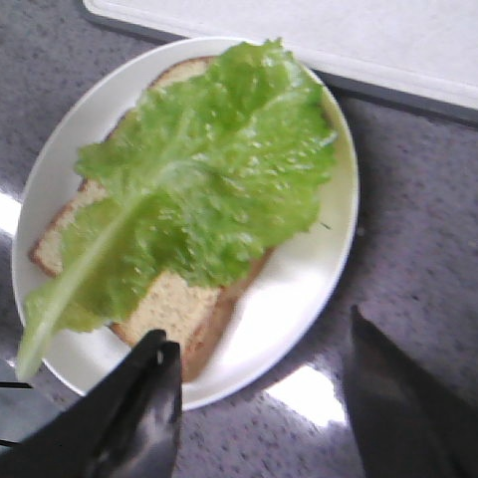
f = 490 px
Please estimate how far the plate @ (289, 294) lies ahead of the gripper tips along its pointing axis. Use millimeters.

91 mm in the pointing direction.

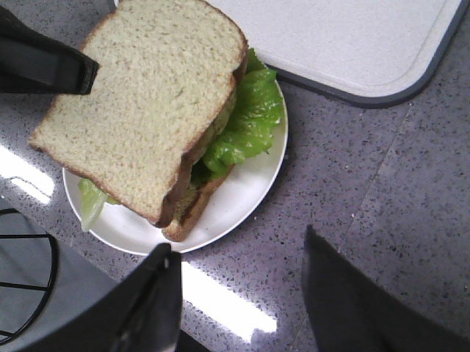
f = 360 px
Please estimate how far the plate @ (120, 227) lies ahead of the gripper tips along its pointing axis. Use millimeters.

146 mm in the pointing direction.

